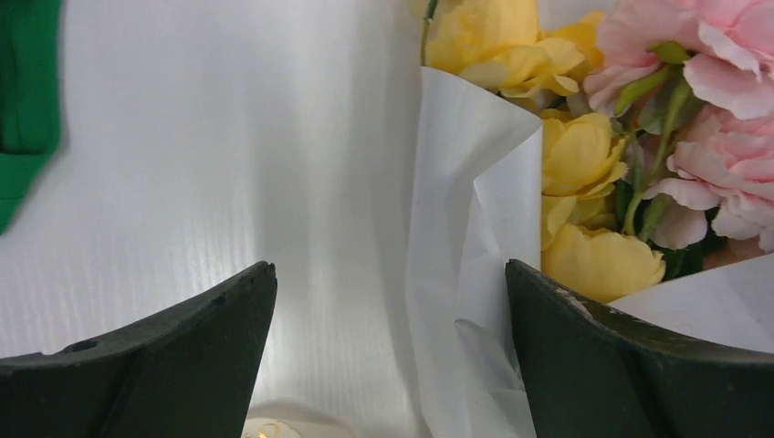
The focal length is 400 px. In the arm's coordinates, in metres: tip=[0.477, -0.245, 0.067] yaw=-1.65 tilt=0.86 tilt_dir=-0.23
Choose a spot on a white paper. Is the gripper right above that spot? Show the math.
White paper: pixel (475, 229)
Where the gripper would land: (372, 254)
Gap right in the image ~ 0.030 m
Gap up in the image ~ 0.015 m
Image right, in the arm's axes = (cos(yaw), sin(yaw)) = (cos(-1.65), sin(-1.65)) = (-0.079, -0.997)
Image up, in the arm's axes = (-sin(yaw), cos(yaw)) = (0.997, -0.079)
Move = gap right * image right + gap up * image up = 0.030 * (-0.079, -0.997) + 0.015 * (0.997, -0.079) = (0.013, -0.031) m
New position = tip + move = (0.477, -0.245) + (0.013, -0.031) = (0.490, -0.276) m
Length of the move = sqrt(0.013**2 + (-0.031)**2) = 0.034 m
Lined up (within 0.02 m)? 0.034 >= 0.02, so no
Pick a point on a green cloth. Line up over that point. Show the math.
Green cloth: pixel (28, 91)
Where the gripper would land: (372, 254)
Gap right in the image ~ -0.145 m
Gap up in the image ~ 0.072 m
Image right, in the arm's axes = (cos(yaw), sin(yaw)) = (cos(-1.65), sin(-1.65)) = (-0.079, -0.997)
Image up, in the arm's axes = (-sin(yaw), cos(yaw)) = (0.997, -0.079)
Move = gap right * image right + gap up * image up = -0.145 * (-0.079, -0.997) + 0.072 * (0.997, -0.079) = (0.083, 0.139) m
New position = tip + move = (0.477, -0.245) + (0.083, 0.139) = (0.560, -0.106) m
Length of the move = sqrt(0.083**2 + 0.139**2) = 0.162 m
Already lined up (within 0.02 m)? 0.162 >= 0.02, so no
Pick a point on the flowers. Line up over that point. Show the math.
Flowers: pixel (584, 155)
Where the gripper would land: (372, 254)
Gap right in the image ~ 0.079 m
Gap up in the image ~ 0.043 m
Image right, in the arm's axes = (cos(yaw), sin(yaw)) = (cos(-1.65), sin(-1.65)) = (-0.079, -0.997)
Image up, in the arm's axes = (-sin(yaw), cos(yaw)) = (0.997, -0.079)
Move = gap right * image right + gap up * image up = 0.079 * (-0.079, -0.997) + 0.043 * (0.997, -0.079) = (0.037, -0.082) m
New position = tip + move = (0.477, -0.245) + (0.037, -0.082) = (0.514, -0.327) m
Length of the move = sqrt(0.037**2 + (-0.082)**2) = 0.090 m
Already lined up (within 0.02 m)? 0.090 >= 0.02, so no
